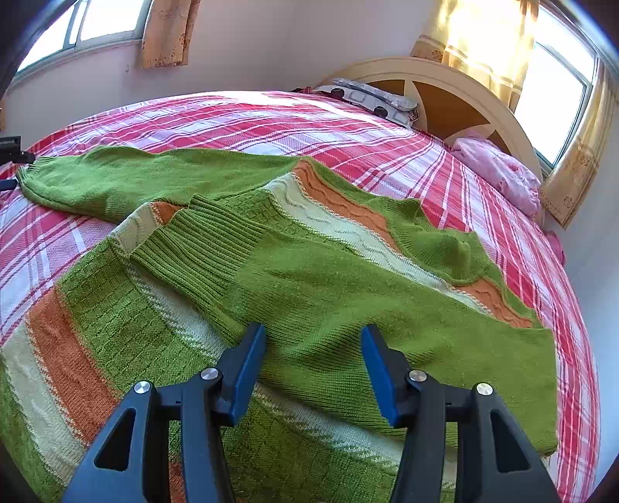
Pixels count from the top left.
**Point 283,238 and point 262,285: which one is nearer to the camera?**
Point 262,285.

**How far from the camera would you say point 126,344 is, in metres?**
0.091 m.

**Camera distance of point 460,336, in metres?**
0.143 m.

**Figure out the depth difference between point 390,272 and the closer point 294,358
Report lengths in metres.**
0.052 m.

**How far does the camera sit from point 449,111, in metres?**
1.056 m.

**Point 262,285 and point 283,238: distance, in metres?**
0.045 m.

**For the log: distance between point 390,272 and point 294,358, in metres?**
0.093 m.

